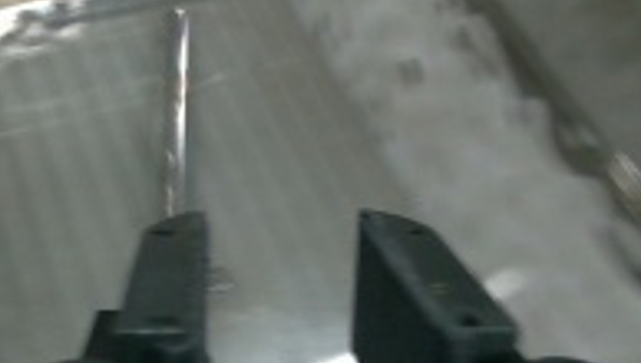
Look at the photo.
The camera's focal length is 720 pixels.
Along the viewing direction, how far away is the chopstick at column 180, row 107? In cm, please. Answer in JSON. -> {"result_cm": 24.4}
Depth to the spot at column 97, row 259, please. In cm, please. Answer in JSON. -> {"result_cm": 20.7}
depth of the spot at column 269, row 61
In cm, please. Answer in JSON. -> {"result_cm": 26.3}
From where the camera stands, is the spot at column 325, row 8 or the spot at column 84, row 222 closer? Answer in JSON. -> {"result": "spot at column 84, row 222"}
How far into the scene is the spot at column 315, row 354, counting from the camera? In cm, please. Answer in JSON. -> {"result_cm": 20.5}
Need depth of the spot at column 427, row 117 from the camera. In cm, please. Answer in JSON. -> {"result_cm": 22.5}
